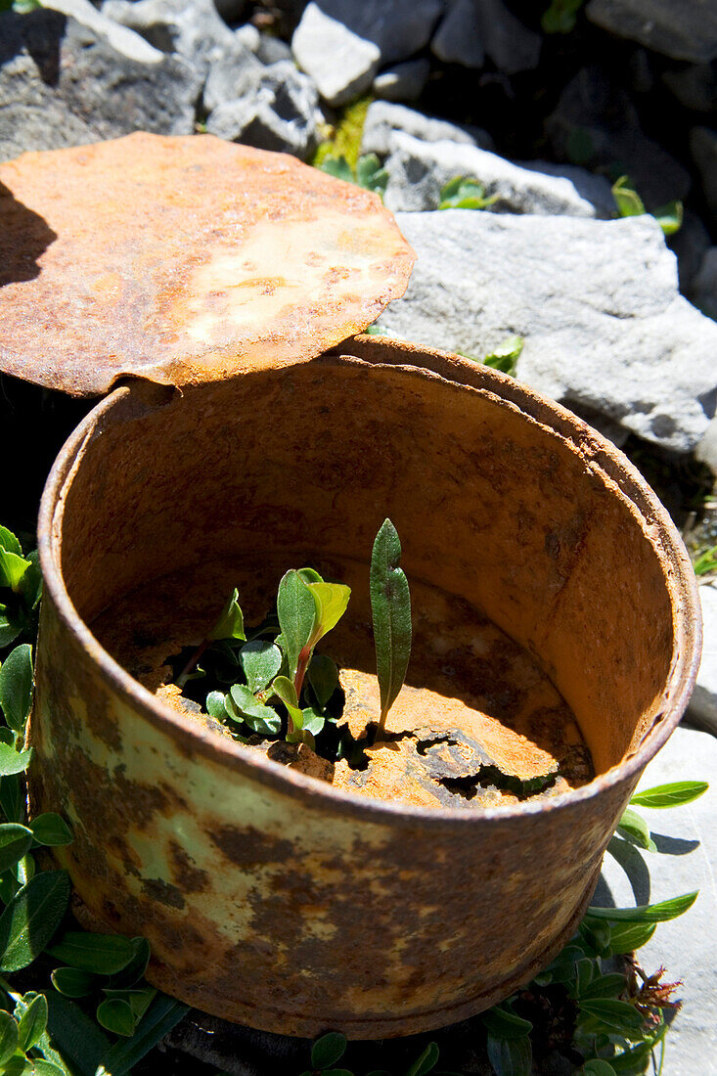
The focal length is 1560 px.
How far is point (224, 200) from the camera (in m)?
0.269
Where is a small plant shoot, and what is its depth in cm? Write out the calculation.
Location: (389, 616)
Edge pixels: (381, 735), (387, 519)
Size in the image = √((387 - 381)² + (735 - 519)²) = 216 px
Actual size ≈ 3.4 cm
Depth = focal length · actual size / size in the image = 1560 · 3.4 / 216 = 24.6 cm
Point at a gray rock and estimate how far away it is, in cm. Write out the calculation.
Location: (494, 176)
Edge pixels: (386, 165), (612, 202)
Size in the image = √((612 - 386)² + (202 - 165)²) = 229 px
Actual size ≈ 5.5 cm
Depth = focal length · actual size / size in the image = 1560 · 5.5 / 229 = 37.5 cm
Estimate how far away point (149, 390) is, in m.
0.236
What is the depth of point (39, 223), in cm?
25.6
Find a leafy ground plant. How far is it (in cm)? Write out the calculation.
Location: (290, 659)
Edge pixels: (210, 713), (408, 589)
Size in the image = √((408 - 210)² + (713 - 589)²) = 234 px
Actual size ≈ 3.7 cm
Depth = focal length · actual size / size in the image = 1560 · 3.7 / 234 = 24.7 cm
